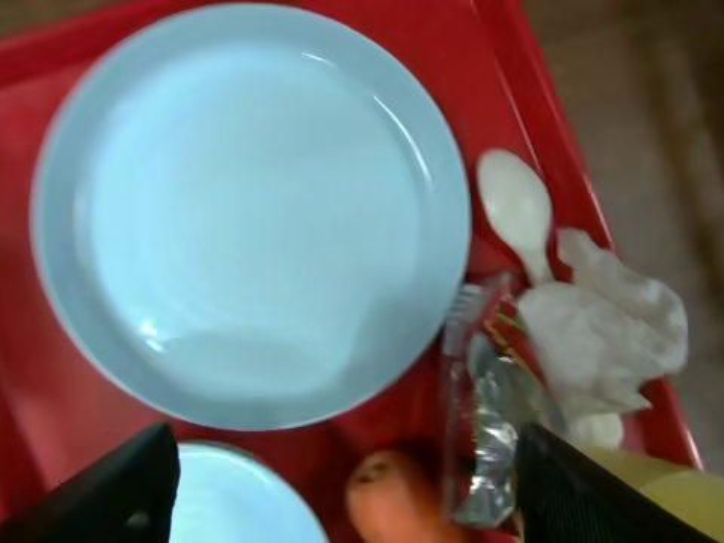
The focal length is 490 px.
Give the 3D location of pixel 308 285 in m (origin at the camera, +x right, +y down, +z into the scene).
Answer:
(-0.025, 0.007, 0.228)

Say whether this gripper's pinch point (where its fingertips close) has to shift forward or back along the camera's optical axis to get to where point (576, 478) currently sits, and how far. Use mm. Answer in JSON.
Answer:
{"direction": "back", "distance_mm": 24}

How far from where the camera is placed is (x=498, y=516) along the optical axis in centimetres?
17.6

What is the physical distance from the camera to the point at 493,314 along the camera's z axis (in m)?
0.195

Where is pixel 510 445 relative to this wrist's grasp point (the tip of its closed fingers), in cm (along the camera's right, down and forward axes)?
(5.7, 2.9, 8.2)

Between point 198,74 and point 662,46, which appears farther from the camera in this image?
point 662,46

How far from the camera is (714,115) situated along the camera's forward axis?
10.63 inches

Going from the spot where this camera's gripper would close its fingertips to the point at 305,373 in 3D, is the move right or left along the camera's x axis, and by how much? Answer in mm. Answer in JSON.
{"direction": "left", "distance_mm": 23}

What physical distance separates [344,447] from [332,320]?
0.059m

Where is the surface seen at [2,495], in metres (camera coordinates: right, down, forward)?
(-0.148, 0.092, 0.195)

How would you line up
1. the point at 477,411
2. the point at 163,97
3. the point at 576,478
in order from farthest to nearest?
the point at 163,97, the point at 477,411, the point at 576,478

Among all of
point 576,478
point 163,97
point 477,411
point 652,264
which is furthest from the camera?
point 652,264

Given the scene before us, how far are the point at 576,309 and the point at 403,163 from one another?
10.2 cm

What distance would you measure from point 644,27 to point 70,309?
0.320 metres

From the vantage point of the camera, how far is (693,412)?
258mm

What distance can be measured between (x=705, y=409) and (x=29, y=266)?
0.341m

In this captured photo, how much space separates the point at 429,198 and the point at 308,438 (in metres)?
0.125

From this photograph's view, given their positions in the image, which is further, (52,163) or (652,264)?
(652,264)

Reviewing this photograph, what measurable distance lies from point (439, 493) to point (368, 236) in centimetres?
11.6

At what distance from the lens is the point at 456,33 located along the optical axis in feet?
0.815

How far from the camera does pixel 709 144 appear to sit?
0.881 feet

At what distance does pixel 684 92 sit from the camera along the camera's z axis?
0.268 metres

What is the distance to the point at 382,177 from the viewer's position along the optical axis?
0.235 metres

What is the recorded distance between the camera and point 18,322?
8.33 inches

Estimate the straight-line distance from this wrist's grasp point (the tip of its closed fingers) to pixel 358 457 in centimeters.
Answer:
14.3

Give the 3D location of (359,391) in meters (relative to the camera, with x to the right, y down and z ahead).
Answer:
(-0.001, 0.053, 0.214)

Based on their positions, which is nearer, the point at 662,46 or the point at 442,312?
the point at 442,312
